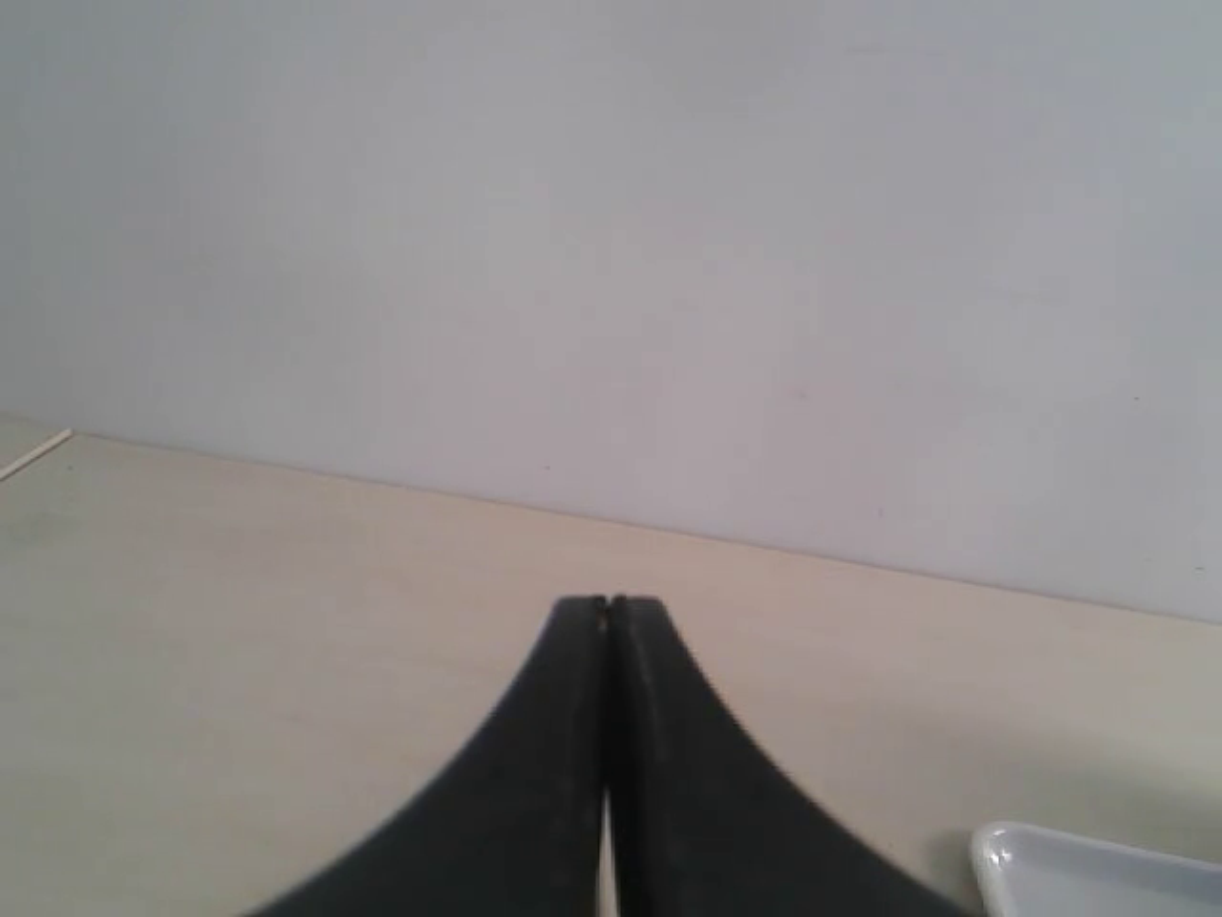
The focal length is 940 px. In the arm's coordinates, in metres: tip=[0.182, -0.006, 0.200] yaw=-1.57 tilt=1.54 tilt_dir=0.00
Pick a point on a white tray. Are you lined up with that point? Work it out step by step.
White tray: pixel (1100, 868)
Going straight down, the gripper lands: below the picture
Error right in the picture ≈ 0.272 m
Error up in the picture ≈ 0.233 m
Picture right, in the arm's axes = (cos(yaw), sin(yaw)) = (cos(-1.57), sin(-1.57)) = (0.001, -1.000)
Picture up, in the arm's axes = (-sin(yaw), cos(yaw)) = (1.000, 0.001)
Move = error right × picture right + error up × picture up = 0.272 × (0.001, -1.000) + 0.233 × (1.000, 0.001) = (0.233, -0.272) m
New position = tip + move = (0.182, -0.006) + (0.233, -0.272) = (0.415, -0.278) m
Length of the move = √(0.233² + (-0.272)²) = 0.358 m
Lined up (within 0.02 m)? 0.358 ≥ 0.02, so no
